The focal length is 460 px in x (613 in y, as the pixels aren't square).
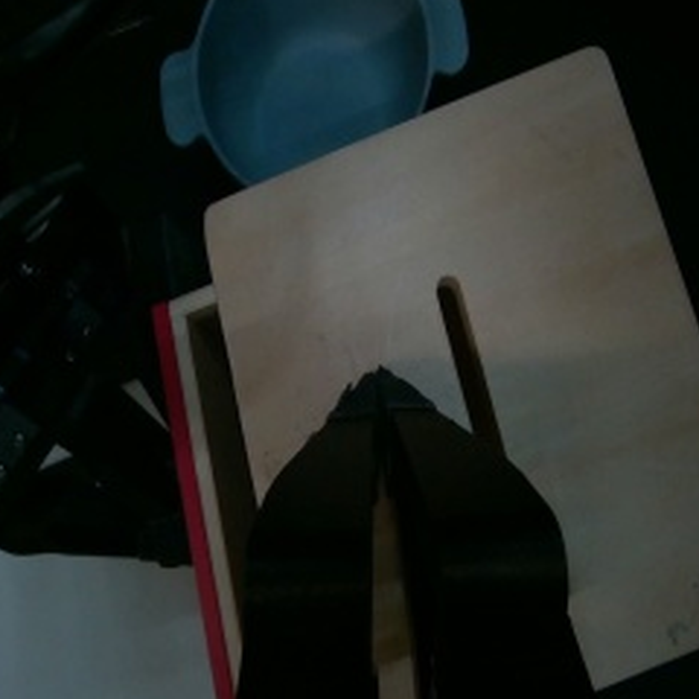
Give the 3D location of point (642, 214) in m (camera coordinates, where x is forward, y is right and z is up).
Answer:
(0.138, 0.090, 0.031)

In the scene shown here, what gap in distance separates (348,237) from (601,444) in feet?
0.29

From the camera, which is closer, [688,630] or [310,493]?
[310,493]

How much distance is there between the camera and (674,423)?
13.2 cm

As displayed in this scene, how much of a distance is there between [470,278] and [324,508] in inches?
3.14

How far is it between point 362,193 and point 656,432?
0.10 m

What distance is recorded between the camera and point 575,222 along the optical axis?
0.14 metres

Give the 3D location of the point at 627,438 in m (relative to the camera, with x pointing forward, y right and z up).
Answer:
(0.132, 0.082, -0.020)

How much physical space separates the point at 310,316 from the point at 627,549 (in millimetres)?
106

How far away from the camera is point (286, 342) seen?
138mm

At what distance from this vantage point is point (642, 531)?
0.427 ft

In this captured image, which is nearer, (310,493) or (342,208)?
(310,493)

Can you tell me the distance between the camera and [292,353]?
0.14 metres

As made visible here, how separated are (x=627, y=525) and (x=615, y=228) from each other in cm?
6.6

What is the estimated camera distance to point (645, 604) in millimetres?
128

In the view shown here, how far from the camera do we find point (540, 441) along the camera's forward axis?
13.3cm

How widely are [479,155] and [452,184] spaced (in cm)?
1.1

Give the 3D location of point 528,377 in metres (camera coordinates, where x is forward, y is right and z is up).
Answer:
(0.134, 0.053, -0.006)

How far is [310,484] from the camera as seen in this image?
0.283ft

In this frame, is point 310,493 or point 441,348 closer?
point 310,493

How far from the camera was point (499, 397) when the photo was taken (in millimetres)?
134
